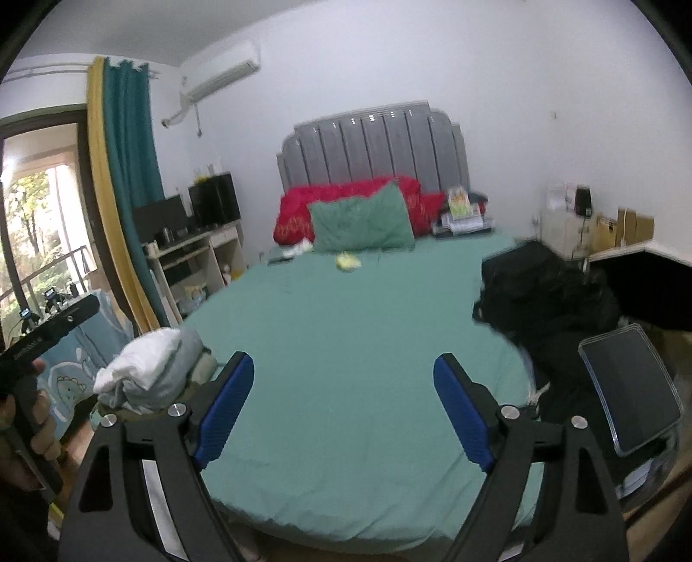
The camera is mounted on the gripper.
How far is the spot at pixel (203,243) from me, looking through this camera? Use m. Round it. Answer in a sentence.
Along the camera's viewing axis, the spot at pixel (203,243) is 1.9m out.
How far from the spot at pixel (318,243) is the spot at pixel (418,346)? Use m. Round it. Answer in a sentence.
The real-world distance between the spot at pixel (418,346) and the spot at pixel (318,243) is approximately 1.1m.
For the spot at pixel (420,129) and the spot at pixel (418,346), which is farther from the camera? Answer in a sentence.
For the spot at pixel (420,129) versus the spot at pixel (418,346), the deeper object is the spot at pixel (420,129).
